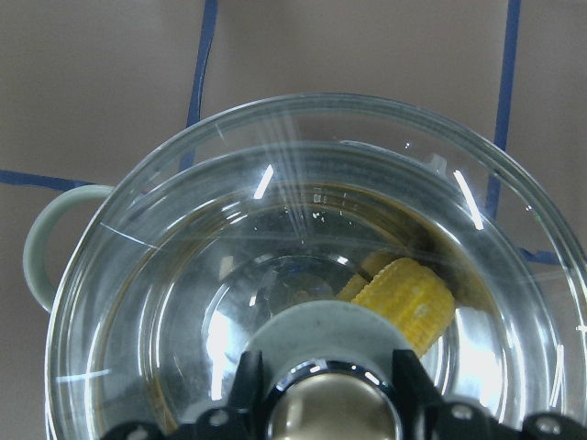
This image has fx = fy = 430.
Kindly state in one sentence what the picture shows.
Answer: The picture shows a gripper at the knob of a transparent lid on a pot that contains a piece of corn.
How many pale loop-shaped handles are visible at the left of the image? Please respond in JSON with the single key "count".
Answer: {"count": 1}
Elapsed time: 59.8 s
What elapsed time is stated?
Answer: 59.8 s
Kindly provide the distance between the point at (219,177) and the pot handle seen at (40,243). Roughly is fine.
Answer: 4 in
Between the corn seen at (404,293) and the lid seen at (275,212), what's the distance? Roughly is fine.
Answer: 3 in
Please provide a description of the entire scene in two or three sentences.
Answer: A pot with a shiny metallic interior and a pale loop handle is seen from above, with a transparent lid over it and a piece of yellow corn inside. A dark gripper at the bottom edge is positioned at the lid's metal-ringed knob. The surface beneath is greyish-brown with dark blue lines.
